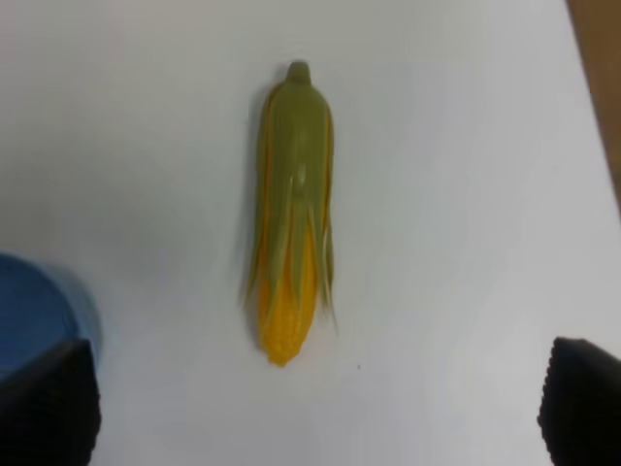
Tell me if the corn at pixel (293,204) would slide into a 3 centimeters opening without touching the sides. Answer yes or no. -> No
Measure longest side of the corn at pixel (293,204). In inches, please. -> 7.8 inches.
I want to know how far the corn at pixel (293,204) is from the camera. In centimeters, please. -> It's 36.9 centimeters away.
